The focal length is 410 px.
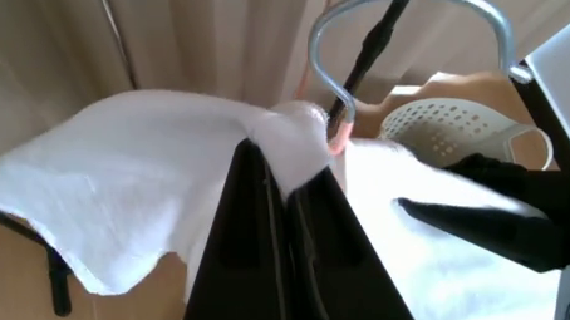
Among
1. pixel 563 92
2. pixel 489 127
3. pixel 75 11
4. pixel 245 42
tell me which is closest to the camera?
pixel 75 11

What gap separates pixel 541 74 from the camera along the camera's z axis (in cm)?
161.3

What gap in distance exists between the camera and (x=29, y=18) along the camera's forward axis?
2.191 feet

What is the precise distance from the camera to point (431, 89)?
136.3 centimetres

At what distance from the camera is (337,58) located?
1107 millimetres

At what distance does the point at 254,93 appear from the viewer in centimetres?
117.2

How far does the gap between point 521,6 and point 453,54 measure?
0.614 ft

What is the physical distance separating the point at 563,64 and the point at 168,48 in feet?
4.552

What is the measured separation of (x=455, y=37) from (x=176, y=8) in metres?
0.712

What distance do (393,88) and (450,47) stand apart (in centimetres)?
20.8

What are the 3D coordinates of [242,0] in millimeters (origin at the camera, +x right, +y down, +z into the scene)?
(-85, -313, 797)

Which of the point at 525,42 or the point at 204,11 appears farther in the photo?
the point at 525,42

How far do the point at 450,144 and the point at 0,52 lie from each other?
3.929 ft

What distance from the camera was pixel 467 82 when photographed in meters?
1.382

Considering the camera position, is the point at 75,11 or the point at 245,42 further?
the point at 245,42

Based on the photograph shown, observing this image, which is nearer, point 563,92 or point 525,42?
point 525,42

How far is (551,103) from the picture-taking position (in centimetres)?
158.3

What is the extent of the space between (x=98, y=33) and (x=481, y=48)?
1008 mm

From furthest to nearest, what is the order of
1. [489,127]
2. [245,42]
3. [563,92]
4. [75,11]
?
[563,92] > [489,127] > [245,42] > [75,11]

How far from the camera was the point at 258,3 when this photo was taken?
2.675ft

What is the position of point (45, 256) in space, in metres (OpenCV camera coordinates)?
(-0.735, 0.298, 1.176)

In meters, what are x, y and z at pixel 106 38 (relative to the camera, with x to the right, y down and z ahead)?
(-0.356, -0.242, 0.776)

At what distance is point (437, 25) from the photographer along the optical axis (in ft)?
3.331
